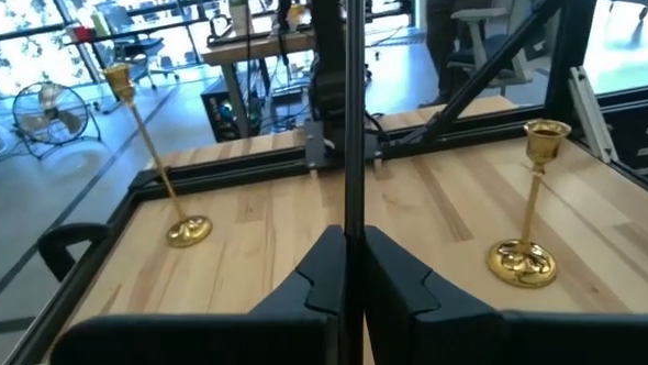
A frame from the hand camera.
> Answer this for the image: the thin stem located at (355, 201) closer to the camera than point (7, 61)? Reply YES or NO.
YES.
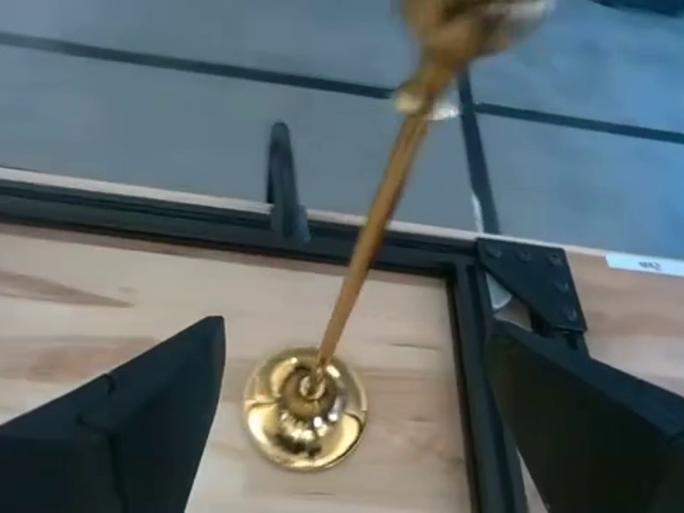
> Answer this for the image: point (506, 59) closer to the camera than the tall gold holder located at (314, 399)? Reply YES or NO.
NO.
